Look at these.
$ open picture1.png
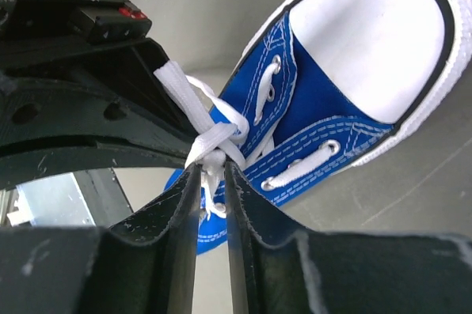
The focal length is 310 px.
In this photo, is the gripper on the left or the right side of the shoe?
left
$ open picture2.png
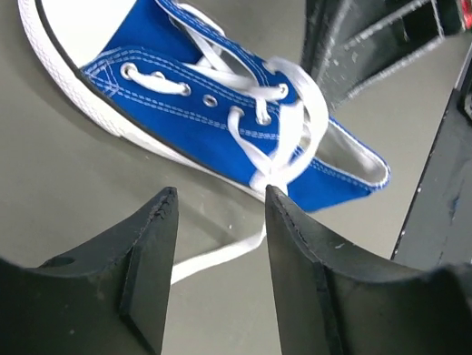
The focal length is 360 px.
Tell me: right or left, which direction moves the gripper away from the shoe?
right
